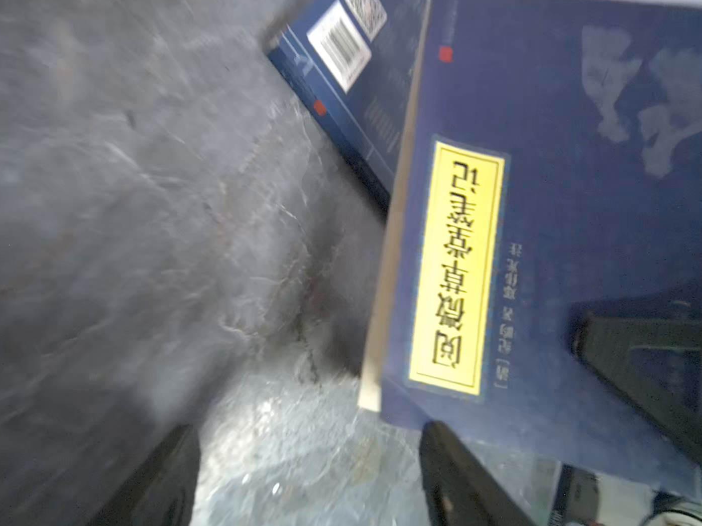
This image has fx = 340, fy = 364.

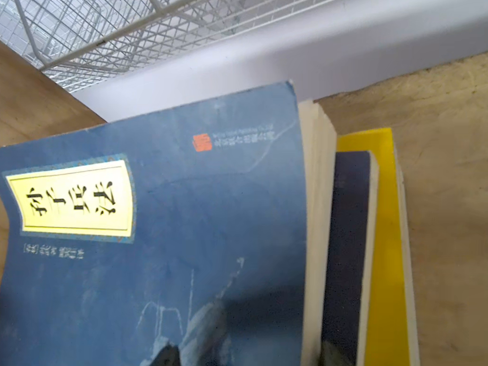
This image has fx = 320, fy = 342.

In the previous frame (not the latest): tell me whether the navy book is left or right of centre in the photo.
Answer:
right
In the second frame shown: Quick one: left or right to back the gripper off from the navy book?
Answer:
right
